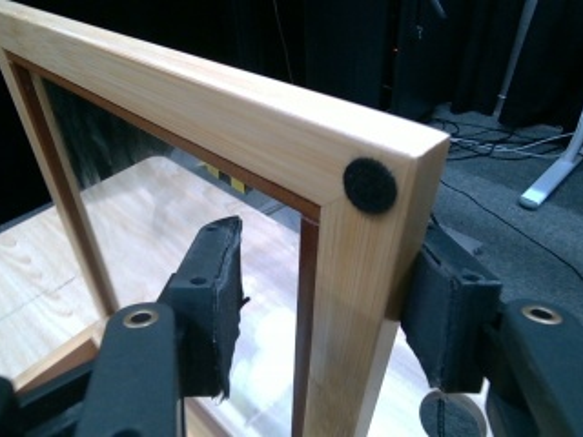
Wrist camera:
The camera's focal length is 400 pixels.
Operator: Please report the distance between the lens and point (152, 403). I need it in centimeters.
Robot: The camera is 5.0 cm from point (152, 403).
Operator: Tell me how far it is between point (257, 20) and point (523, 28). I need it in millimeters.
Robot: About 1157 mm.
